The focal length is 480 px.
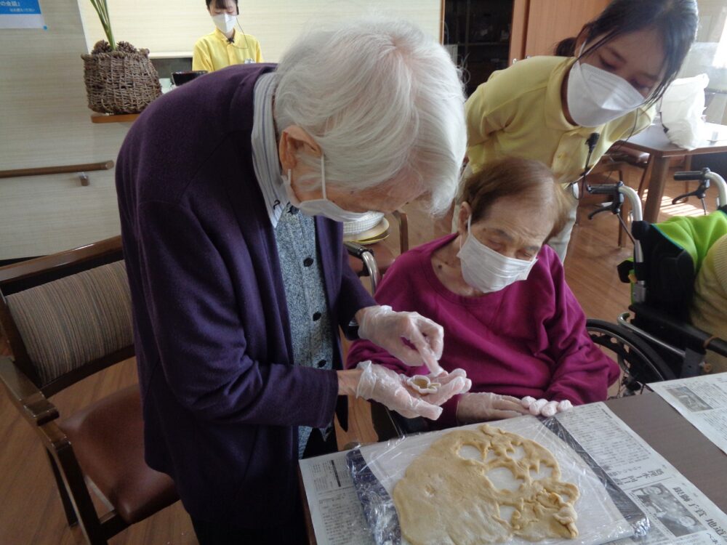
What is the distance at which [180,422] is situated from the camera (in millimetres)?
886

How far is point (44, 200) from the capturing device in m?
2.89

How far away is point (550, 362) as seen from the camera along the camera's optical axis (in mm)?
1299

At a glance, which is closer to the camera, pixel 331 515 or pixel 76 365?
pixel 331 515

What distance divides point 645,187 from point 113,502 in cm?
461

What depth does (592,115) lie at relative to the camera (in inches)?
65.8

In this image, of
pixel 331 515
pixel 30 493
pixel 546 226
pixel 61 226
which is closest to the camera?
pixel 331 515

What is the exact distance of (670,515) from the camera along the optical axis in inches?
29.2

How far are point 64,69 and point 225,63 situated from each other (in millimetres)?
1259

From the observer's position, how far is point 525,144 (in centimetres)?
175

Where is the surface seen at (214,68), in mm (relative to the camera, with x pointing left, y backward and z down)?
(1132, -3643, -1553)

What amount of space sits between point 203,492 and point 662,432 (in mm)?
890

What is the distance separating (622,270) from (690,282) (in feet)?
0.73

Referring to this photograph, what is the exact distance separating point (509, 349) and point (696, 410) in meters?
0.43

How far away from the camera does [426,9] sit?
13.4 ft

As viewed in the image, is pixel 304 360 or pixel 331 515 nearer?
pixel 331 515

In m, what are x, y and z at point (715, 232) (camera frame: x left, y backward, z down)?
(-1.10, -1.50, -0.13)

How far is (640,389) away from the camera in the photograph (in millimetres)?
1584

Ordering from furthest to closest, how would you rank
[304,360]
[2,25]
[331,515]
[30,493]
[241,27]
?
[241,27]
[2,25]
[30,493]
[304,360]
[331,515]

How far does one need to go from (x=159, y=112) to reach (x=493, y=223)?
0.81 metres

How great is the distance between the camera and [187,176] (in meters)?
0.68

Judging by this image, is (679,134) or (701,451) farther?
(679,134)

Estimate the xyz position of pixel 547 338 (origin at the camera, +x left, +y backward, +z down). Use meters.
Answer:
(-0.50, -1.30, 0.18)
